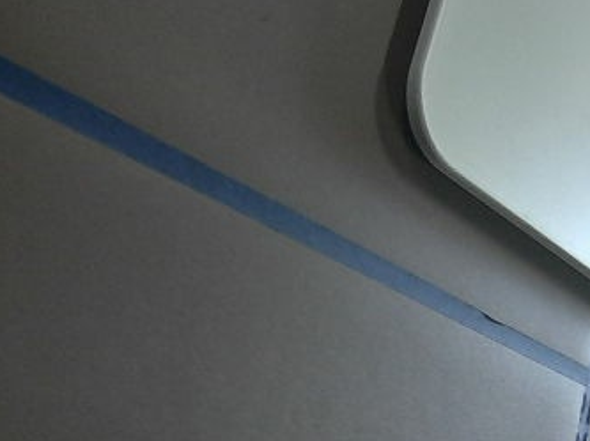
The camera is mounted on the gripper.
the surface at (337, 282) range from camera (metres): 0.318
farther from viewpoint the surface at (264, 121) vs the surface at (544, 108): surface at (544, 108)
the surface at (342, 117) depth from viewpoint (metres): 0.323
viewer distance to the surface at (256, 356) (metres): 0.292
